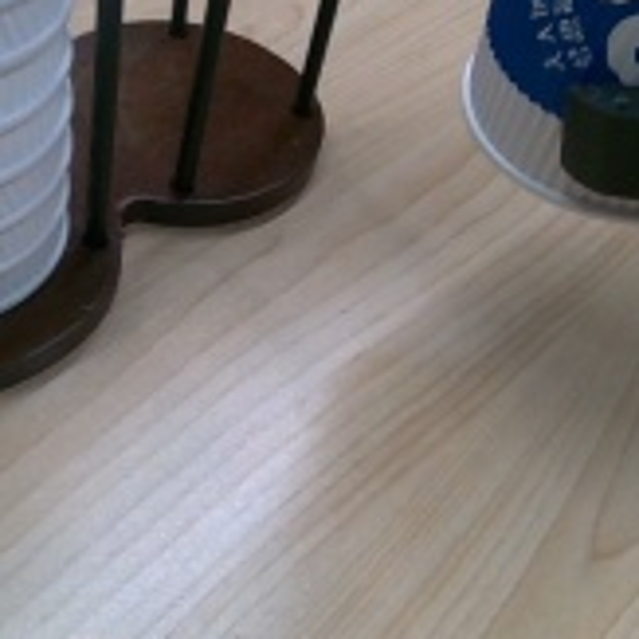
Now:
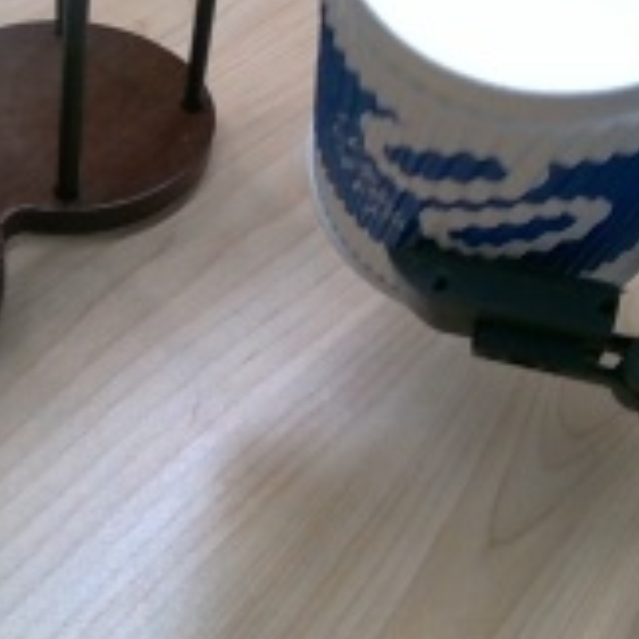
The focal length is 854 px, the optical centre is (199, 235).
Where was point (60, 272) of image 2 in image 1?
[173, 262]
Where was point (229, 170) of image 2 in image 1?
[335, 175]
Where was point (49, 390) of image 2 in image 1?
[162, 373]
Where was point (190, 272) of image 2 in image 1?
[297, 271]
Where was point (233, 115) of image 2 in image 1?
[339, 123]
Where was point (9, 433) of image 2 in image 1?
[126, 411]
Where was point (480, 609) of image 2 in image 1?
[583, 619]
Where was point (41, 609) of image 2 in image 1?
[157, 581]
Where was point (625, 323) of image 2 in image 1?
out of view
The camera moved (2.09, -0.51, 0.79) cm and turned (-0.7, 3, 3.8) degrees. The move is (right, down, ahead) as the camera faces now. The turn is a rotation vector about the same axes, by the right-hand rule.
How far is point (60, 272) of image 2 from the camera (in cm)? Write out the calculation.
Same point in image 1: (173, 262)
Lens distortion: small
Corrected for the turn = (173, 262) rotated by (0.7, -3, -3.8) degrees = (130, 255)
Parallax in x = 130 - 60 = 70 px
Pixels from centre = 130 - 199 = -69 px
Depth = (focal length * move right - pixels from centre * move ahead) / parallax = (854 * 2.09 - (-69) * 0.79) / 70 = (1784.86 - (-54.51)) / 70 = 1839.37 / 70 = 26.3 cm
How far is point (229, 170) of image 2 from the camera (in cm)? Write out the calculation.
Same point in image 1: (335, 175)
Lens distortion: small
Corrected for the turn = (335, 175) rotated by (0.7, -3, -3.8) degrees = (285, 158)
Parallax in x = 285 - 229 = 56 px
Pixels from centre = 285 - 199 = 86 px
Depth = (focal length * move right - pixels from centre * move ahead) / parallax = (854 * 2.09 - 86 * 0.79) / 56 = (1784.86 - 67.94) / 56 = 1716.92 / 56 = 30.7 cm
